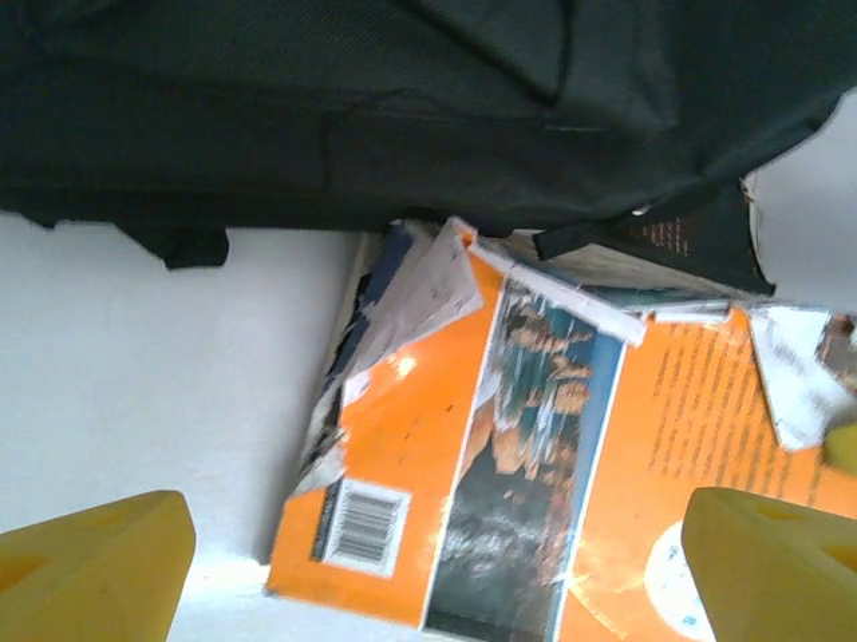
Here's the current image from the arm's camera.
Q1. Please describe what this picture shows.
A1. Two yellow gripper fingers appear at the lower edges of the view, above a white surface holding worn printed items with orange covers, with black fabric across the top.

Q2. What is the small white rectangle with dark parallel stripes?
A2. It is a barcode printed on an orange cover.

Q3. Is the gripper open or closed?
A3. It is open.

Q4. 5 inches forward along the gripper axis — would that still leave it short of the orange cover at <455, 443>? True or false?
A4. false

